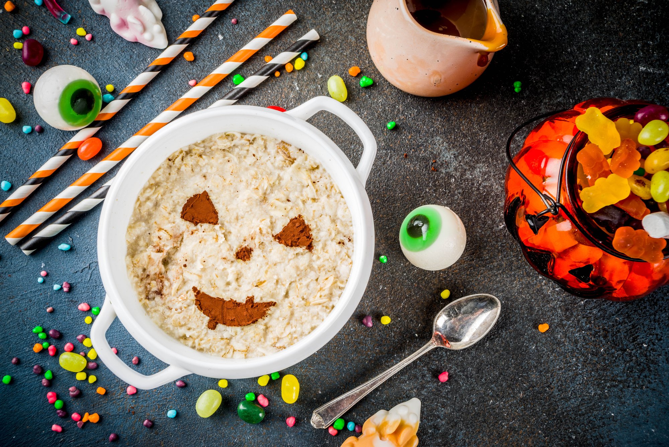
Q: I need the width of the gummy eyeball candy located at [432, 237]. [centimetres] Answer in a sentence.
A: I'd estimate 4 cm.
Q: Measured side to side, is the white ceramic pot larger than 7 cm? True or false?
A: true
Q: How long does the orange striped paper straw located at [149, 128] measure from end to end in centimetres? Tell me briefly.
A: Around 21 cm, longest side.
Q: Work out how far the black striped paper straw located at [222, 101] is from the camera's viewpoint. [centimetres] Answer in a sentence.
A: It's 28 cm away.
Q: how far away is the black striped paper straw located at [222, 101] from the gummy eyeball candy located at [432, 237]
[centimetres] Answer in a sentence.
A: It's about 14 cm.
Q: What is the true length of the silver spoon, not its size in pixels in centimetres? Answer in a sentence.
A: I'd put the silver spoon at 13 cm.
